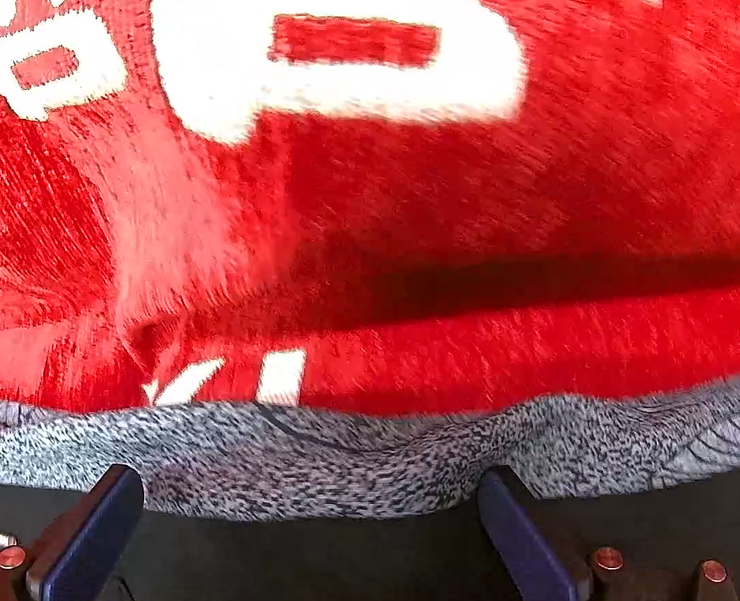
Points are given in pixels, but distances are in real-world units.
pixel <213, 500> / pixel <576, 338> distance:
13.5 cm
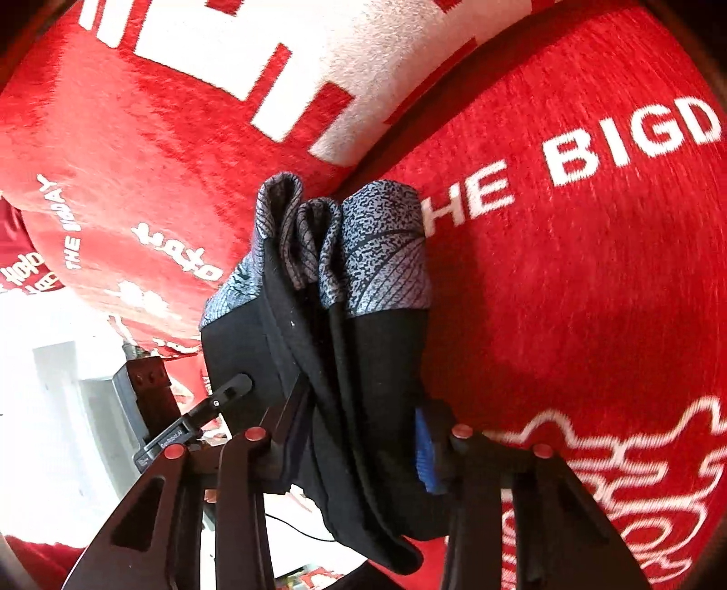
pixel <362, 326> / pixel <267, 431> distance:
5.4 cm
